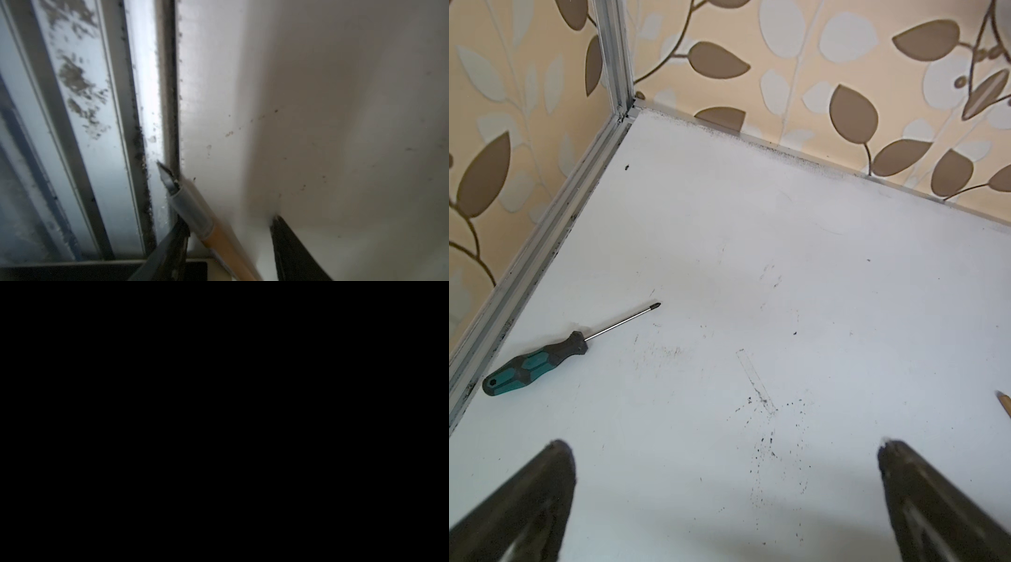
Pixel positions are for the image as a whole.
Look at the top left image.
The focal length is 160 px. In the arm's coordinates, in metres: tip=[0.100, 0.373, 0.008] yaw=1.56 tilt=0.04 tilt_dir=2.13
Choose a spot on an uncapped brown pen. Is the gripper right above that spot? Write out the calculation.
Uncapped brown pen: at (194, 209)
Where the gripper would land: (227, 224)
Gap right in the picture ≈ -0.017 m
Gap up in the picture ≈ 0.021 m
Picture right, in the arm's axes = (cos(yaw), sin(yaw)) = (cos(1.56), sin(1.56)) = (0.011, 1.000)
Picture up, in the arm's axes = (-sin(yaw), cos(yaw)) = (-1.000, 0.011)
Move = gap right × picture right + gap up × picture up = -0.017 × (0.011, 1.000) + 0.021 × (-1.000, 0.011) = (-0.021, -0.017) m
New position = tip + move = (0.100, 0.373) + (-0.021, -0.017) = (0.079, 0.356) m
Distance to move = √((-0.021)² + (-0.017)²) = 0.027 m
Lined up (within 0.02 m)? 0.027 ≥ 0.02, so no
